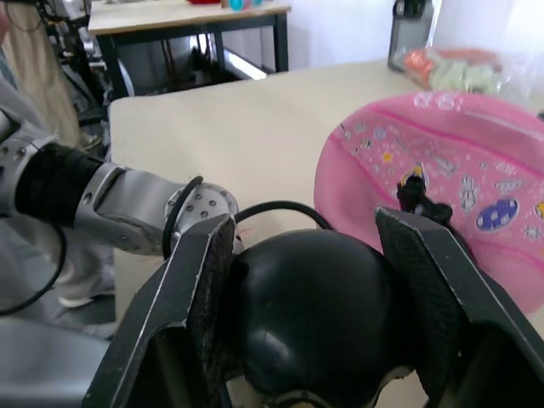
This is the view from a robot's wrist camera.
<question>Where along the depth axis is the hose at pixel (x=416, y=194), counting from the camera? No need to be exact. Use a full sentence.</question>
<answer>The distance between the lens and the hose at pixel (x=416, y=194) is 21 centimetres.</answer>
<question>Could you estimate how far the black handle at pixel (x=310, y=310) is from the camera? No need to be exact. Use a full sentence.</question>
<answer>The black handle at pixel (x=310, y=310) appears at a camera distance of 7 centimetres.</answer>
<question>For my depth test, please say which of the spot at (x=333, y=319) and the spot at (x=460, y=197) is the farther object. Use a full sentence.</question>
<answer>Of the spot at (x=333, y=319) and the spot at (x=460, y=197), the camera is farther from the spot at (x=460, y=197).</answer>
